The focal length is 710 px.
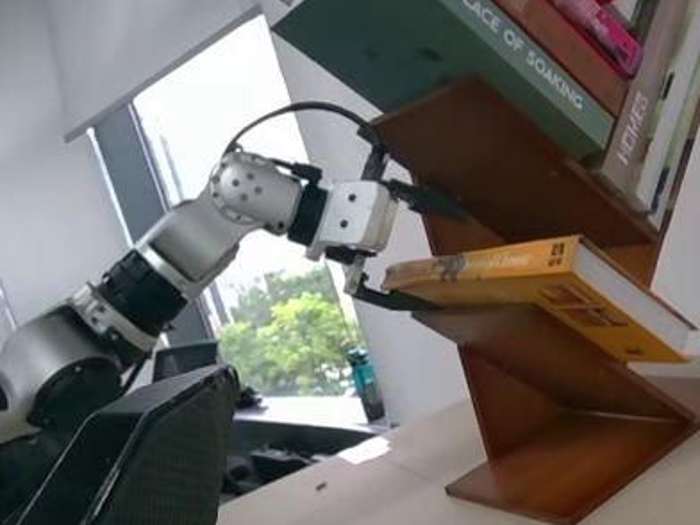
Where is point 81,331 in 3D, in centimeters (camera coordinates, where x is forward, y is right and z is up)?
(50.5, -18.6, -4.8)

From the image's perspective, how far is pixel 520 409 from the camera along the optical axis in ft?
2.228

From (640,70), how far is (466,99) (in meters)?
0.156

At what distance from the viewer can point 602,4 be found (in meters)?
0.541

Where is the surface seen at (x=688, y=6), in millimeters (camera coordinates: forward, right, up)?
(606, 297, 226)

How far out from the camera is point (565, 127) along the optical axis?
52.6 cm

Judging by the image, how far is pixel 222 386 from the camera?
0.319 ft

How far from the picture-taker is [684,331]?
0.484 m

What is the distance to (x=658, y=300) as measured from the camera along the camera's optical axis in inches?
18.71

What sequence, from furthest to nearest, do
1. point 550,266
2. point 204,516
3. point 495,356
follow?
point 495,356 → point 550,266 → point 204,516

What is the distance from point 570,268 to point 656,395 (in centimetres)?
18.8

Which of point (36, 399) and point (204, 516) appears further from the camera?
point (36, 399)

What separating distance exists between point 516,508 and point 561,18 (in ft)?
1.241

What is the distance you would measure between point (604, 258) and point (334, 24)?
0.254m

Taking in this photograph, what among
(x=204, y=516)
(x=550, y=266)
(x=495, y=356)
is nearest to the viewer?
(x=204, y=516)

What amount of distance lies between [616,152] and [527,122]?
0.083 metres

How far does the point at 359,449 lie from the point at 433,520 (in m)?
0.271

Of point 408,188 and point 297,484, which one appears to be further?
point 297,484

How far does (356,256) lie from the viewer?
524 mm

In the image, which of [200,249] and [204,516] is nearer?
[204,516]

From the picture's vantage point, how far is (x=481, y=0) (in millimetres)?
477

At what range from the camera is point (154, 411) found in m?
0.079

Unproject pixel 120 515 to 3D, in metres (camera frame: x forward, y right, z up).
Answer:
(0.067, -0.022, -0.024)
